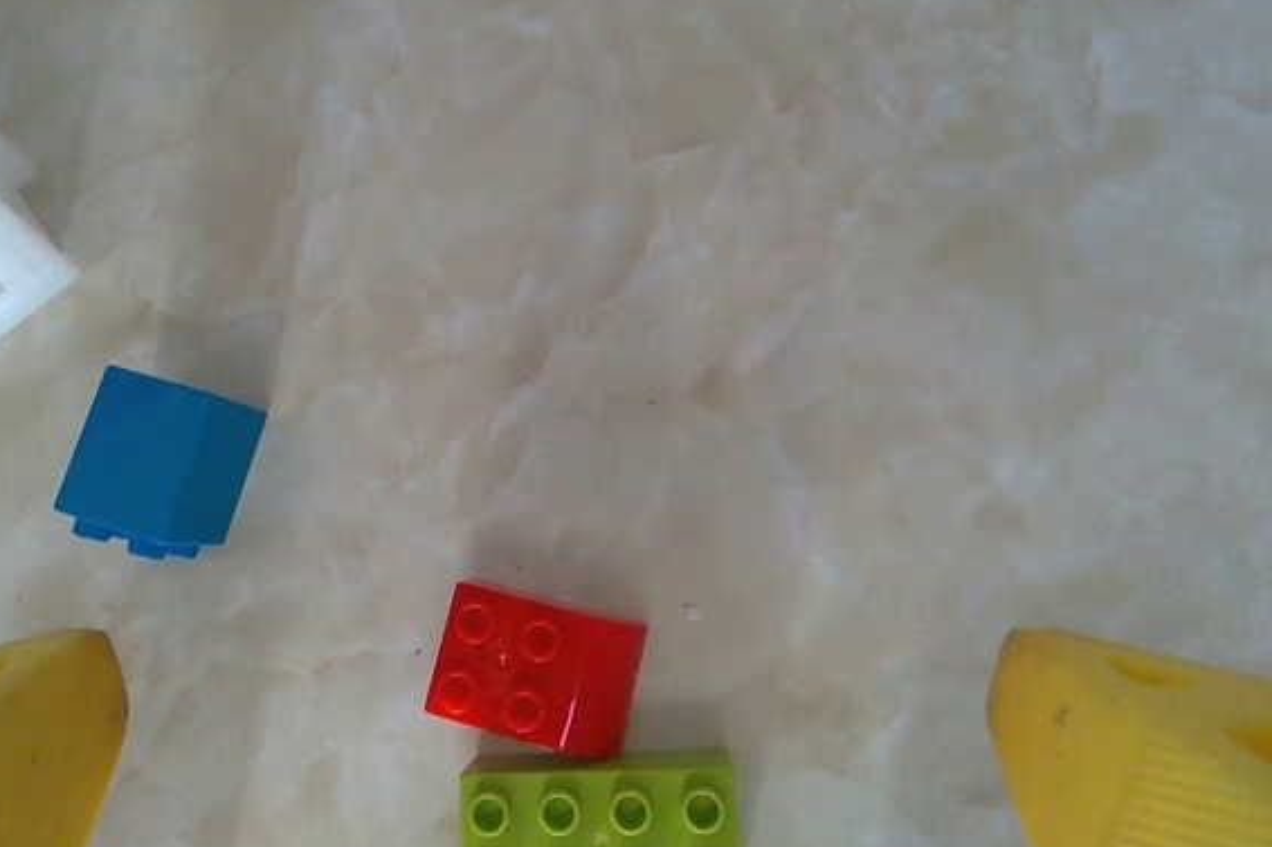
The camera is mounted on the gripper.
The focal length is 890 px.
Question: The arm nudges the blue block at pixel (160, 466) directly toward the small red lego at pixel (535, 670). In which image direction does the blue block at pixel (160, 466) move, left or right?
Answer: Right.

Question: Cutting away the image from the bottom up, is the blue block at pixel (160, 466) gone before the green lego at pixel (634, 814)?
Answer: No.

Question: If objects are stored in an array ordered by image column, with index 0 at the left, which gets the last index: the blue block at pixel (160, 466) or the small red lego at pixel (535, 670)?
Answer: The small red lego.

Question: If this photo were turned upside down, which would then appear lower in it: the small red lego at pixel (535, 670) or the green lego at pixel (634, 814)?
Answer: The small red lego.

